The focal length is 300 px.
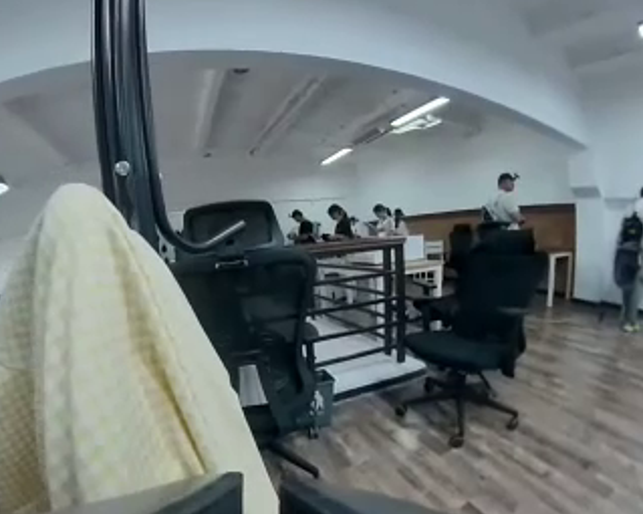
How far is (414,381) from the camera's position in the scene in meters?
2.026

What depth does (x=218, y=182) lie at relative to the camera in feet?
19.986

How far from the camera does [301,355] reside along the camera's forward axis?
106.6 centimetres

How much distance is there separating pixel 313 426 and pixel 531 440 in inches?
45.37

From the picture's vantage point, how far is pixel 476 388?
1.694m

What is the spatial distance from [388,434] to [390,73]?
7.573 feet

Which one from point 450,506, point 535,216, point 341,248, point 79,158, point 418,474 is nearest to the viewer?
point 450,506

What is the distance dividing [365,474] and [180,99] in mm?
5402

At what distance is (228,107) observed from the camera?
509.9 cm

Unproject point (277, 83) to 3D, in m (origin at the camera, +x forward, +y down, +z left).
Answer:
(4.566, -2.682, 0.586)

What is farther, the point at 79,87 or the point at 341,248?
the point at 79,87

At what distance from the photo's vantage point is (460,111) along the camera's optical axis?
485.2 centimetres

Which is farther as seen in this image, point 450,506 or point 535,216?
point 535,216

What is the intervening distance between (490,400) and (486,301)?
56.8 cm

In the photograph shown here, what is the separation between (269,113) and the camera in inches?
218.85

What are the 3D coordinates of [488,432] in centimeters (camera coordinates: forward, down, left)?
(137.3, 85.7, -92.4)

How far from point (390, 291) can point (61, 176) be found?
251.04 inches

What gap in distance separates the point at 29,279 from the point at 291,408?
3.425ft

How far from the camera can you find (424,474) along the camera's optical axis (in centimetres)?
111.2

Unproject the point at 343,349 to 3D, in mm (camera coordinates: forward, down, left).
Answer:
(2307, 709, -186)

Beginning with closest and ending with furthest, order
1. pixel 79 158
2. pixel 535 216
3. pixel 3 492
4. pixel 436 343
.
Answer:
1. pixel 3 492
2. pixel 436 343
3. pixel 535 216
4. pixel 79 158

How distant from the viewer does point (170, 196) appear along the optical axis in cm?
571.5
